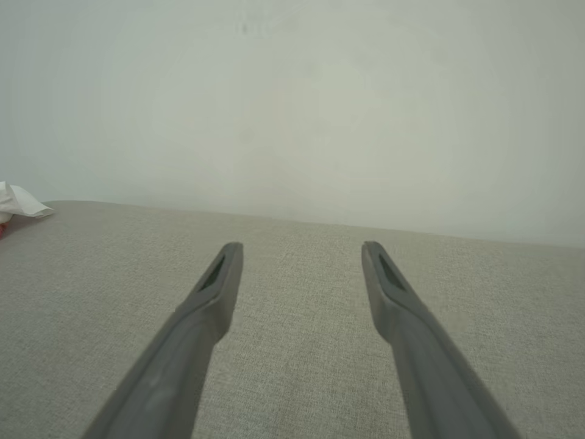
Question: From the camera, how far is the spot at pixel <138, 57>?
1. 995 millimetres
2. 505 millimetres
3. 1959 millimetres
4. 3856 millimetres
Answer: 2

Question: Range to the spot at pixel <485, 307>?
1. 163 millimetres
2. 240 millimetres
Answer: 2

Question: How far off is the spot at pixel <385, 53> from whoever took this picture?
1. 125 millimetres
2. 392 millimetres
3. 70 millimetres
4. 221 millimetres
Answer: 2

Question: The spot at pixel <579, 63> or the spot at pixel <145, 93>, which one's closer?
1. the spot at pixel <579, 63>
2. the spot at pixel <145, 93>
Answer: 1

Question: The spot at pixel <446, 292> is how far from the spot at pixel <138, 57>?
1. 577 millimetres
2. 285 millimetres
3. 140 millimetres
4. 69 millimetres
Answer: 1

Question: What depth does the camera see the spot at pixel <446, 292> at?
1. 179 millimetres
2. 259 millimetres
3. 374 millimetres
Answer: 2

Question: If I drew a straight line from the spot at pixel <278, 27> to the spot at pixel <145, 93>, how long would it be?
1. 270 millimetres
2. 481 millimetres
3. 85 millimetres
4. 151 millimetres
Answer: 1

Question: How far apart, point to point, are the spot at pixel <485, 307> and the spot at pixel <579, 63>?
1. 338 millimetres
2. 960 millimetres
3. 569 millimetres
Answer: 1

